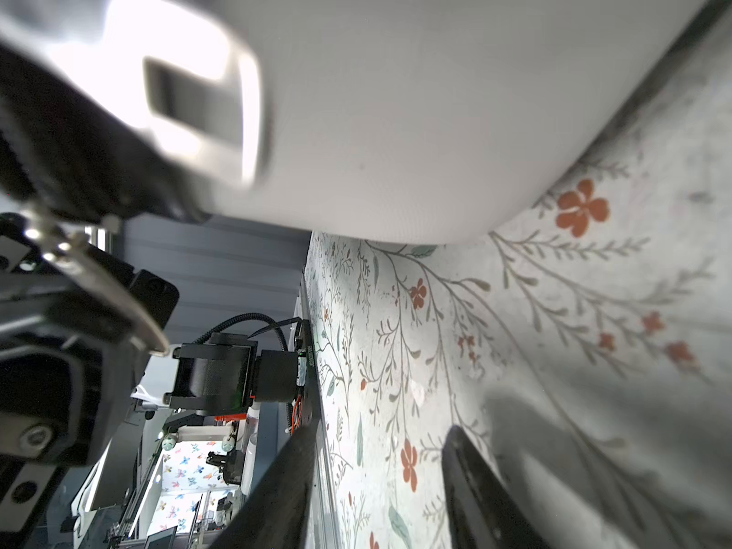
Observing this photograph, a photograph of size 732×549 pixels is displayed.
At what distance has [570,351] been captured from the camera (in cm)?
7.6

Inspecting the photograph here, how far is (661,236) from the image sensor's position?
6.0 centimetres

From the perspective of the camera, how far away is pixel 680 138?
5.8 centimetres

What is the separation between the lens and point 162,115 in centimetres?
5.7

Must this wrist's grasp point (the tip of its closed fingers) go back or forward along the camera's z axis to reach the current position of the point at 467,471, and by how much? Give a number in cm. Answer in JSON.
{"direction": "back", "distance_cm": 1.9}

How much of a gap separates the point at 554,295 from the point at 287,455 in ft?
0.265

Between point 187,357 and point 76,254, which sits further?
point 187,357

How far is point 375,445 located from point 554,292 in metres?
0.144

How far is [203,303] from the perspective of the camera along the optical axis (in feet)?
2.269

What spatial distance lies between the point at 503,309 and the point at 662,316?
0.141ft

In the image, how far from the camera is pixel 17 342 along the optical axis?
70 mm

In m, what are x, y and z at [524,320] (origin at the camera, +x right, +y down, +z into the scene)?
(0.048, 0.013, 0.091)

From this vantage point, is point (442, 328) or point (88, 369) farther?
point (442, 328)

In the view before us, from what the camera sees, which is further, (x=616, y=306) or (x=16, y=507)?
(x=16, y=507)

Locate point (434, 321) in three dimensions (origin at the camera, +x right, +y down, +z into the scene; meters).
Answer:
(0.031, 0.020, 0.139)

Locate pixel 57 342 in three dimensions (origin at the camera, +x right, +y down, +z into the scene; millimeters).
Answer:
(-68, 14, 71)

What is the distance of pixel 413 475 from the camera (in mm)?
139

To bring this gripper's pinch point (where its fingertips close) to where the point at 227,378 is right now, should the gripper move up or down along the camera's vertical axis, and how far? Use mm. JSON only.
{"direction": "down", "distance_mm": 63}

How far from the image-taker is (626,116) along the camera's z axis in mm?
69

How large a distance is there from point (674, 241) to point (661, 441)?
1.42 inches

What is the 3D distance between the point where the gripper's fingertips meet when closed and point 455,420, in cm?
3.7

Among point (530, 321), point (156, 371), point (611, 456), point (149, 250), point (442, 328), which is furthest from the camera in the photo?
point (149, 250)

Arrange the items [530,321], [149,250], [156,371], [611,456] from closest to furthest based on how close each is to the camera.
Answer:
1. [611,456]
2. [530,321]
3. [156,371]
4. [149,250]

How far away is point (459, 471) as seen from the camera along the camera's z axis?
83mm

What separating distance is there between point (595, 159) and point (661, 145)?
0.015 meters

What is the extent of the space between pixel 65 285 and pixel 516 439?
0.384ft

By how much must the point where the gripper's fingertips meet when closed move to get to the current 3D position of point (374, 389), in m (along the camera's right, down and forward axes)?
(0.002, 0.020, 0.103)
